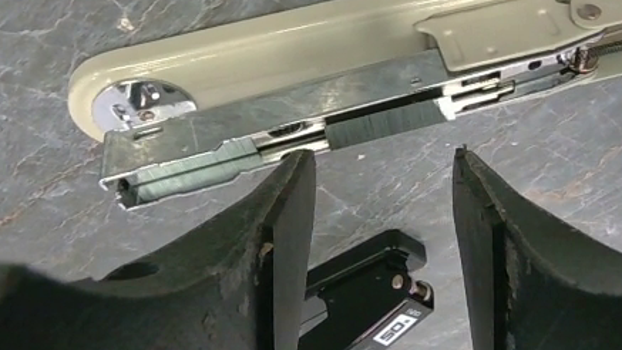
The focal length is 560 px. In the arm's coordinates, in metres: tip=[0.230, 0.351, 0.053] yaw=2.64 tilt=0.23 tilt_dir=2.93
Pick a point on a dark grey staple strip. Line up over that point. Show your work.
Dark grey staple strip: pixel (382, 124)
Going straight down, the gripper lands at: (377, 146)
Error right in the image: about 0.002 m
Error up in the image: about 0.006 m
Image right, in the arm's axes = (cos(yaw), sin(yaw)) = (cos(2.64), sin(2.64)) = (-0.877, 0.481)
Image up, in the arm's axes = (-sin(yaw), cos(yaw)) = (-0.481, -0.877)
Move = error right * image right + error up * image up = 0.002 * (-0.877, 0.481) + 0.006 * (-0.481, -0.877) = (-0.005, -0.004) m
Goal = tip + move = (0.230, 0.351) + (-0.005, -0.004) = (0.225, 0.347) m
Distance to move = sqrt((-0.005)^2 + (-0.004)^2) = 0.006 m
Lined up already (within 0.02 m)? 0.006 < 0.02, so yes
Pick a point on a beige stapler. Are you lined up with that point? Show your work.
Beige stapler: pixel (191, 110)
Going straight down, the gripper lands at: (377, 146)
Error right in the image: about -0.049 m
Error up in the image: about 0.004 m
Image right, in the arm's axes = (cos(yaw), sin(yaw)) = (cos(2.64), sin(2.64)) = (-0.877, 0.481)
Image up, in the arm's axes = (-sin(yaw), cos(yaw)) = (-0.481, -0.877)
Move = error right * image right + error up * image up = -0.049 * (-0.877, 0.481) + 0.004 * (-0.481, -0.877) = (0.041, -0.027) m
Goal = tip + move = (0.230, 0.351) + (0.041, -0.027) = (0.271, 0.324) m
Distance to move = sqrt(0.041^2 + (-0.027)^2) = 0.049 m
Lined up (within 0.02 m)? 0.049 >= 0.02, so no
